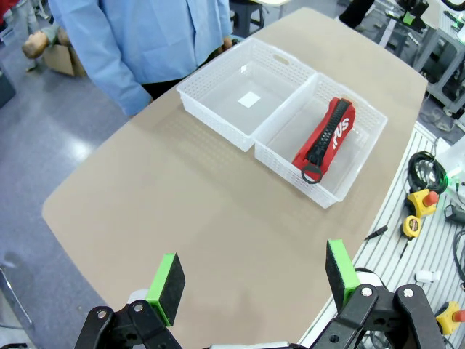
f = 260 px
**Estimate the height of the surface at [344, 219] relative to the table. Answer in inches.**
0.0

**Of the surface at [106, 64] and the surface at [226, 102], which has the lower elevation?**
surface at [226, 102]

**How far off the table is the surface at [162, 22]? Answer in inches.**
6.4

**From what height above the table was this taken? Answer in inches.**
19.6

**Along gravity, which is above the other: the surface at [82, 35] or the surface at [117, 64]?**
surface at [82, 35]

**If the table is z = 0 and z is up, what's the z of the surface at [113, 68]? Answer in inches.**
4.1

